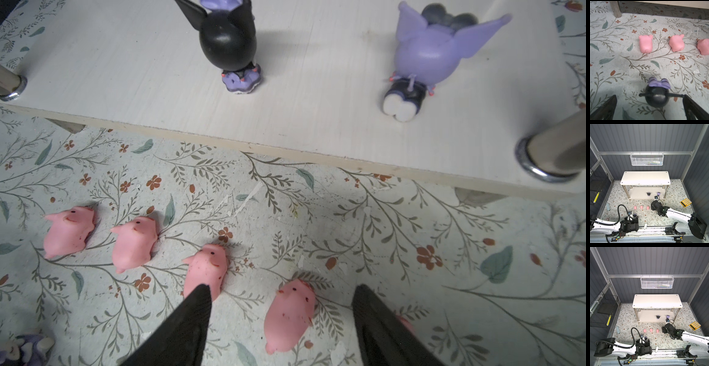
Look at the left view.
pre-approach fingertip alignment for the lilac long-eared figurine at pixel (425, 53): Right by 0.085 m / up by 0.094 m
the lilac long-eared figurine at pixel (425, 53) approach-axis distance ahead of gripper: 0.075 m
